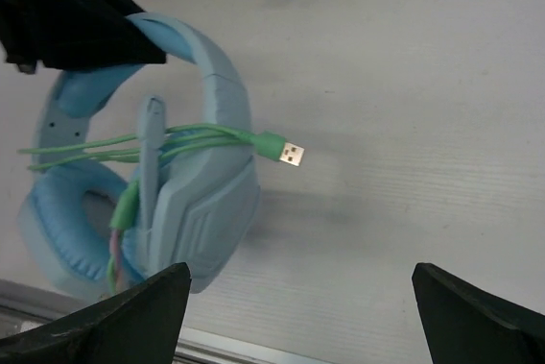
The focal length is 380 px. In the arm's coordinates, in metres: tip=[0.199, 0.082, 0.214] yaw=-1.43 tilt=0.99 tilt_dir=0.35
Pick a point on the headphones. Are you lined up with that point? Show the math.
Headphones: at (92, 226)
Where the gripper would land, going straight down: (373, 262)
Offset right in the picture ≈ -0.182 m
Offset up in the picture ≈ 0.030 m
Picture right, in the arm's axes = (cos(yaw), sin(yaw)) = (cos(-1.43), sin(-1.43)) = (0.140, -0.990)
Picture up, in the arm's axes = (-sin(yaw), cos(yaw)) = (0.990, 0.140)
Move = offset right · picture right + offset up · picture up = -0.182 · (0.140, -0.990) + 0.030 · (0.990, 0.140) = (0.004, 0.184) m
Target = tip + move = (0.199, 0.082) + (0.004, 0.184) = (0.203, 0.266) m
Length of the move = √(0.004² + 0.184²) = 0.184 m
Lined up (within 0.02 m)? 0.184 ≥ 0.02, so no
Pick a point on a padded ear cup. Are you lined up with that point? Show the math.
Padded ear cup: at (77, 242)
Where the gripper would land, going straight down: (373, 262)
Offset right in the picture ≈ -0.176 m
Offset up in the picture ≈ 0.017 m
Picture right, in the arm's axes = (cos(yaw), sin(yaw)) = (cos(-1.43), sin(-1.43)) = (0.140, -0.990)
Picture up, in the arm's axes = (-sin(yaw), cos(yaw)) = (0.990, 0.140)
Move = offset right · picture right + offset up · picture up = -0.176 · (0.140, -0.990) + 0.017 · (0.990, 0.140) = (-0.008, 0.177) m
Target = tip + move = (0.199, 0.082) + (-0.008, 0.177) = (0.191, 0.259) m
Length of the move = √((-0.008)² + 0.177²) = 0.177 m
Lined up (within 0.02 m)? 0.177 ≥ 0.02, so no
